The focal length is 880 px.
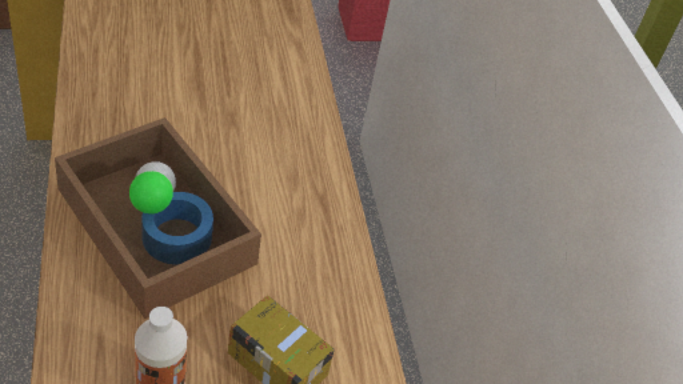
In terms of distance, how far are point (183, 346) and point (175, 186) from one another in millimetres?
405

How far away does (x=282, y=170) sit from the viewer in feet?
5.13

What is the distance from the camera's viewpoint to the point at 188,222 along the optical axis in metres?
1.45

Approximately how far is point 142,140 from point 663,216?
833 mm

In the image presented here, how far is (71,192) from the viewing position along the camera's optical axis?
1.40 metres

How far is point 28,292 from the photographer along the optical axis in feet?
7.01

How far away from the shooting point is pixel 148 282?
1.27 m

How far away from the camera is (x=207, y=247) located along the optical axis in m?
1.41

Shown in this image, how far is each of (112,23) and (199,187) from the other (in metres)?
0.52

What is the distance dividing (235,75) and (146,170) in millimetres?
368

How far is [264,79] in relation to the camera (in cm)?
172.5

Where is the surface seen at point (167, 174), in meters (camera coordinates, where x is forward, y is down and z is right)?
(1.433, -0.029, -0.284)

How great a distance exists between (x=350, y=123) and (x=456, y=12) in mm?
938

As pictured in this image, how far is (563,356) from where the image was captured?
141.6 centimetres

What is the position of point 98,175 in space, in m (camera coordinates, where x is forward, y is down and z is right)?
(1.478, -0.028, -0.410)

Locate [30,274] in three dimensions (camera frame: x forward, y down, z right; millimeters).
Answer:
(2174, 202, -768)

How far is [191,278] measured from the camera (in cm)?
131.9
